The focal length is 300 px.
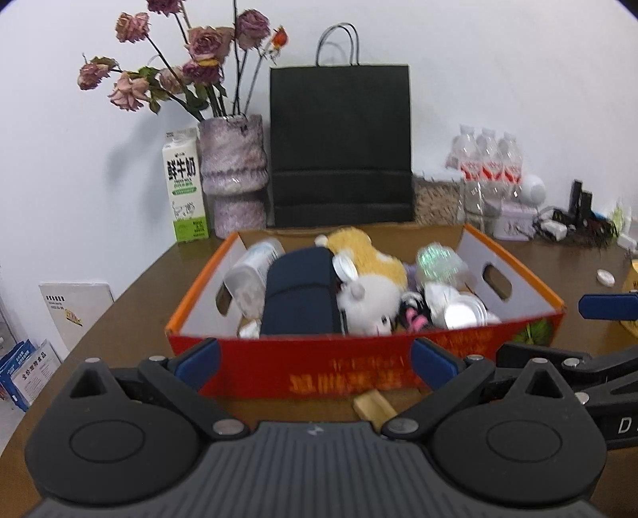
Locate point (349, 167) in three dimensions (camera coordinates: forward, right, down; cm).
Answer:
(50.8, 5.8, -17.6)

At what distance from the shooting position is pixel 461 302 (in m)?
0.248

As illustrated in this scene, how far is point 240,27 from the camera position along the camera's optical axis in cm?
34.0

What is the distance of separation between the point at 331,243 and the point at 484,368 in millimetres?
247

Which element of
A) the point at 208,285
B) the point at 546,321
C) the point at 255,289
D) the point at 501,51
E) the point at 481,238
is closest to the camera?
the point at 546,321

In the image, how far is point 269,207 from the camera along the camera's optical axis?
1.956 feet

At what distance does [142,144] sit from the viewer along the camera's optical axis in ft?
1.925

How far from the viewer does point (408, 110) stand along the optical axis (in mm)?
448

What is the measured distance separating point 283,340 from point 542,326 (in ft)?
0.678

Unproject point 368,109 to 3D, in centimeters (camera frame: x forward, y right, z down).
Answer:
(46.0, 9.0, -27.3)

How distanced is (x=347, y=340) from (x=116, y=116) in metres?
0.766

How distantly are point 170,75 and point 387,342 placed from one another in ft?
1.912

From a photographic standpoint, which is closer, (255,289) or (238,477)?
(238,477)

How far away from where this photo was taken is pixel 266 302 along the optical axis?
0.267 metres

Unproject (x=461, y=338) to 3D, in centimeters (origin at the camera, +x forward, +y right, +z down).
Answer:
(18.9, 10.3, 5.1)

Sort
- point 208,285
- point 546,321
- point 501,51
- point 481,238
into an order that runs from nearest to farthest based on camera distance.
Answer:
point 546,321 → point 208,285 → point 481,238 → point 501,51

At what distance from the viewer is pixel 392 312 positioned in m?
0.271

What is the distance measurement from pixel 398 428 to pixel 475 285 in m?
0.341

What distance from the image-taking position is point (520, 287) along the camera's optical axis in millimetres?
257

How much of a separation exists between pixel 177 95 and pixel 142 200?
283 mm

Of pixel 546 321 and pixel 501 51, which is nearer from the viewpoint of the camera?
pixel 546 321

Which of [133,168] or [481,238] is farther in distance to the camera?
[133,168]

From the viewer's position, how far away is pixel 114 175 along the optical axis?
0.617 meters
